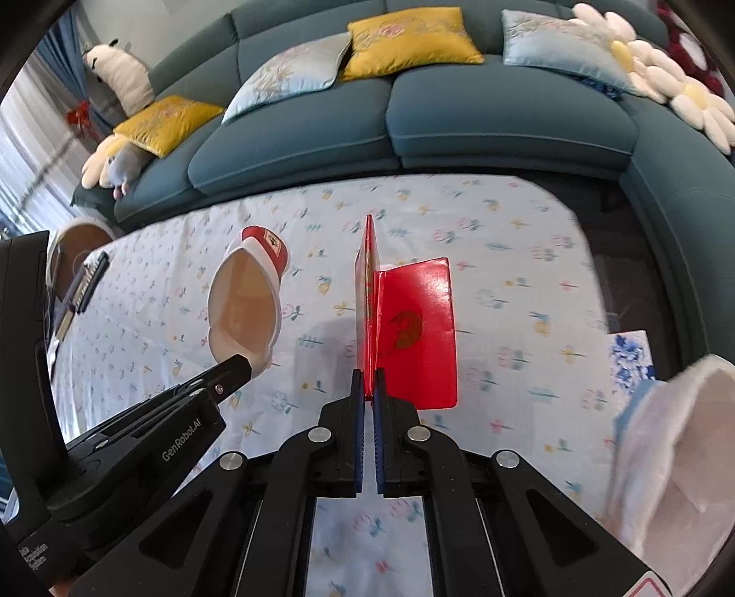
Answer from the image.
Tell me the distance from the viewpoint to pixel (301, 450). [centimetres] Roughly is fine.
7 cm
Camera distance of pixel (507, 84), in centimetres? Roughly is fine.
48 cm
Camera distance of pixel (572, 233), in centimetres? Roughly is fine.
23 cm
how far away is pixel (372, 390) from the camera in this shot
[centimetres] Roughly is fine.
11 cm
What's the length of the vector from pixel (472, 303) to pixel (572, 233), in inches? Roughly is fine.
6 in
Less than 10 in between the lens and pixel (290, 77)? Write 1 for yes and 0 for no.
0
